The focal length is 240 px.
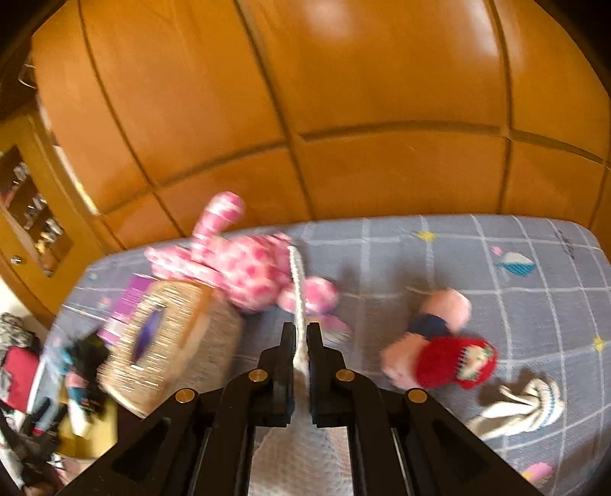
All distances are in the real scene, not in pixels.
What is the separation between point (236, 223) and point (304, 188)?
19.2 centimetres

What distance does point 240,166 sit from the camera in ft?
1.375

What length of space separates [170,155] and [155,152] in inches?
1.89

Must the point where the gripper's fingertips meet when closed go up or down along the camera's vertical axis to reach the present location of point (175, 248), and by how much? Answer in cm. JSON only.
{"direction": "up", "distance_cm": 6.4}

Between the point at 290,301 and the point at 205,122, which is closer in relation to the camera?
the point at 290,301

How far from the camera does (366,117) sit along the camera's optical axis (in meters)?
0.307

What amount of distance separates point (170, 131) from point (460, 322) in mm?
589

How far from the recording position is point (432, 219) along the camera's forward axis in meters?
0.368

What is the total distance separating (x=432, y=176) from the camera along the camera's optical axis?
0.347 meters

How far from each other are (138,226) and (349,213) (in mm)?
651

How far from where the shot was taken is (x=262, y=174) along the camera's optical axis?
1.401 ft

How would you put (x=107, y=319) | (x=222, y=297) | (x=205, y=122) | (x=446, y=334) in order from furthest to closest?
(x=107, y=319) > (x=205, y=122) > (x=222, y=297) > (x=446, y=334)

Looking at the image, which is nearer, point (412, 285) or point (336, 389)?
point (336, 389)

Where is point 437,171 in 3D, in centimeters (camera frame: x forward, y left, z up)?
(33.8, -24.0, 16.7)

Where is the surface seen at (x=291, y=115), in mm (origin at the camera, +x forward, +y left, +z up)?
(328, 16, 248)

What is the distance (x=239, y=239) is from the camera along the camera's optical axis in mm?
273

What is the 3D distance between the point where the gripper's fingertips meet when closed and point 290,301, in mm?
161

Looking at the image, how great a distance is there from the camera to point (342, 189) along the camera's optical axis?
415 mm

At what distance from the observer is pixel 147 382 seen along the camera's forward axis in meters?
0.172

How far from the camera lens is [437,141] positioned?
0.300 meters

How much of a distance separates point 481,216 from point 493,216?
3.1 cm

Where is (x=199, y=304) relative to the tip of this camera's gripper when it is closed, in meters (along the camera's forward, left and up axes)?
(0.102, 0.109, -0.005)

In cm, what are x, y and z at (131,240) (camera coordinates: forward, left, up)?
(69.3, 61.9, 9.4)

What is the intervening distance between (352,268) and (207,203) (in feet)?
1.207

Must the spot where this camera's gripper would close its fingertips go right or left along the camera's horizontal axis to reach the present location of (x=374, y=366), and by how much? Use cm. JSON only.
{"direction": "right", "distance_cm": 8.2}

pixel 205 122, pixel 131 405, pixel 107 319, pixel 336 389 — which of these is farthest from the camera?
pixel 107 319

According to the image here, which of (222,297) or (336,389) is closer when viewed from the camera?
(336,389)
